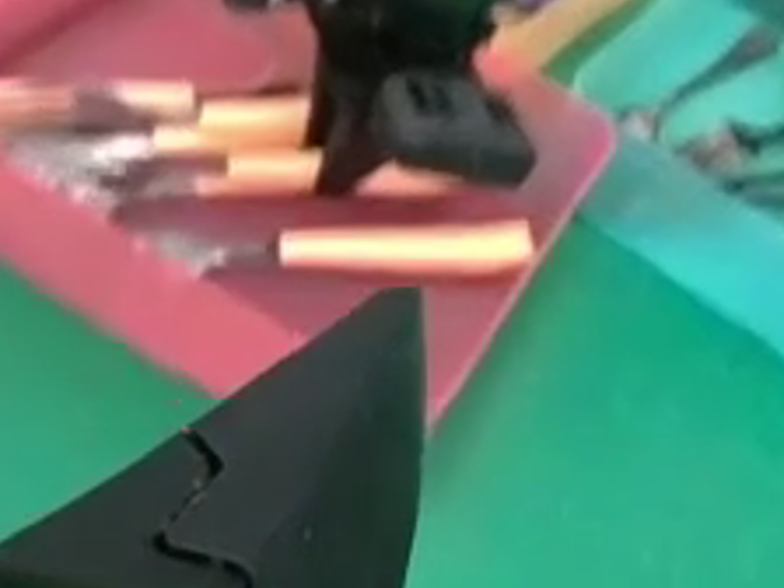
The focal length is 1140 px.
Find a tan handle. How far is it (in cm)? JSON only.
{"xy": [372, 250], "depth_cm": 47.9}
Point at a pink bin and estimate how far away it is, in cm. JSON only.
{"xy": [78, 5], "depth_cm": 51.5}
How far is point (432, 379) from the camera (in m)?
0.46
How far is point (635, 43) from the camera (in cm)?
61.4
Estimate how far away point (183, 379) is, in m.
0.42
